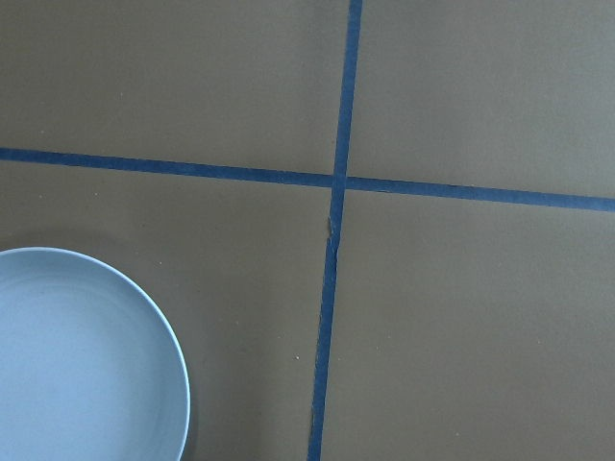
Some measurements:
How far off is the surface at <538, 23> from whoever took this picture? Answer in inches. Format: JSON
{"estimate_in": 13.8}
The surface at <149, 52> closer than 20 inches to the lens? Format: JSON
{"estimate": true}
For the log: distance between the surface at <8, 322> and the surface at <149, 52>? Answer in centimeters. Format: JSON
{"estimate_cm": 24.0}
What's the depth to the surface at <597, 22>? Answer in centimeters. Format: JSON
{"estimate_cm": 34.8}
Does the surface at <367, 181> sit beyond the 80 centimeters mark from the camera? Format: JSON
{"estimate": false}
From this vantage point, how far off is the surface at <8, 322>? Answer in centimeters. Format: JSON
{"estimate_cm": 34.7}
